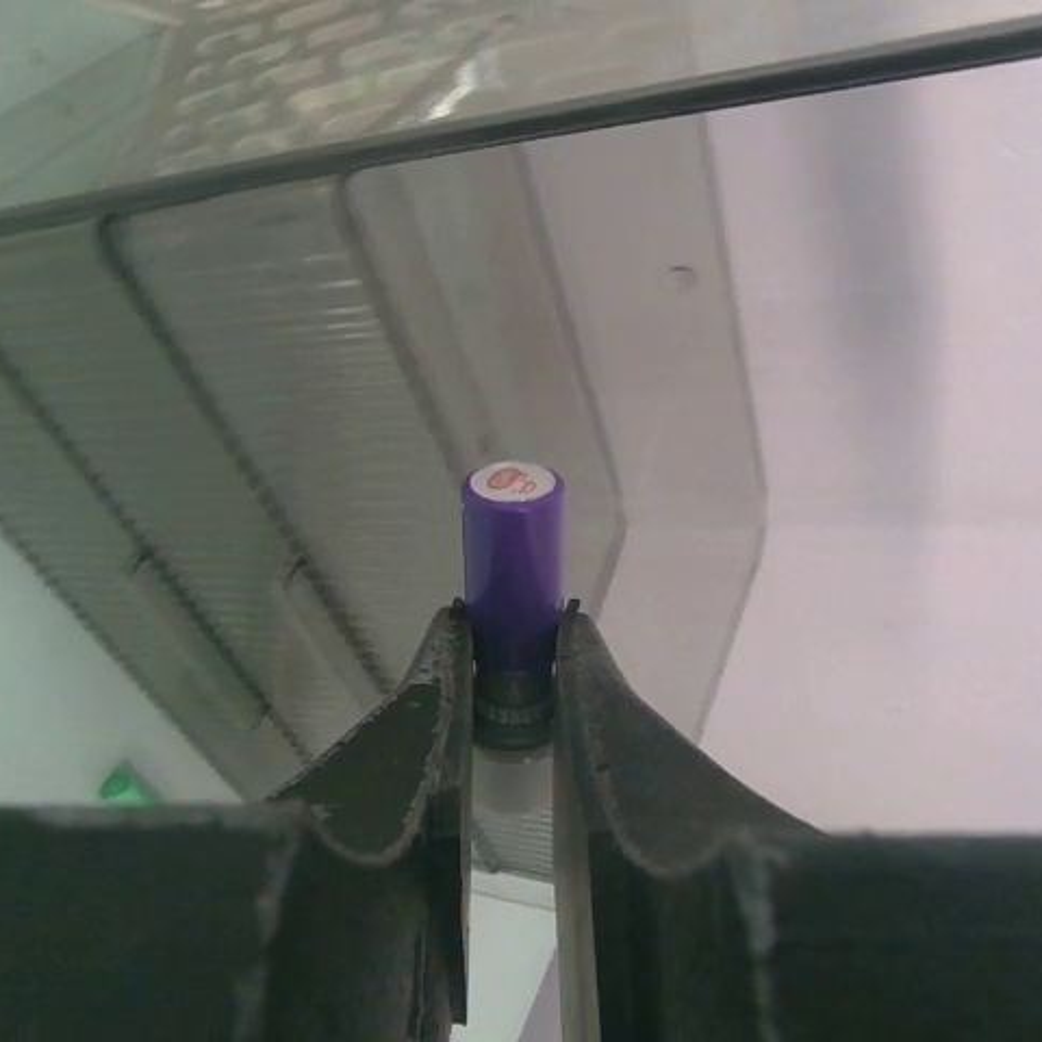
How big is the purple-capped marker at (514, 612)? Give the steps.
Real size ≈ 4.3 cm
Edge pixels: (514, 461), (514, 745)
Apparent size = 745 − 461 = 284 px
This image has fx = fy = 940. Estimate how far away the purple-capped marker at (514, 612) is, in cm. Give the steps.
Distance = focal length × real size / apparent size = 940 × 4.3 / 284 = 14.2 cm
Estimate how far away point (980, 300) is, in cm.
43.2
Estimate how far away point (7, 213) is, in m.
0.165
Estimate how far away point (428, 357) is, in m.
0.163
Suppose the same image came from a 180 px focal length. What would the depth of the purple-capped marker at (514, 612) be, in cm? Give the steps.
Distance = focal length × real size / apparent size = 180 × 4.3 / 284 = 2.7 cm
